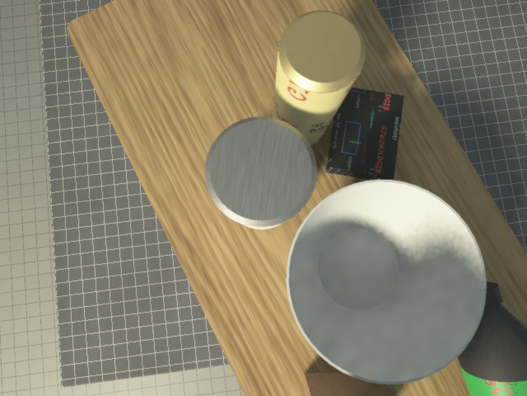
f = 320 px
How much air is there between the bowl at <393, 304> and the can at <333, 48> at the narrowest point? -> about 53mm
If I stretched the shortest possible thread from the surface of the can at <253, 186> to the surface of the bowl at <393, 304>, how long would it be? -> about 7mm
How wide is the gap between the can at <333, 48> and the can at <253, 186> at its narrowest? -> about 15mm
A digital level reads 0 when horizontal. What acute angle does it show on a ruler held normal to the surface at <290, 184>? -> about 90 degrees
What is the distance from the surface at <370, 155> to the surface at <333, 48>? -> about 132mm
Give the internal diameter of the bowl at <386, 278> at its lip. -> about 144mm
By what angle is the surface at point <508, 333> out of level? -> about 31 degrees
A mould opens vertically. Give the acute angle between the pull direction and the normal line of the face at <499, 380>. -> about 41 degrees
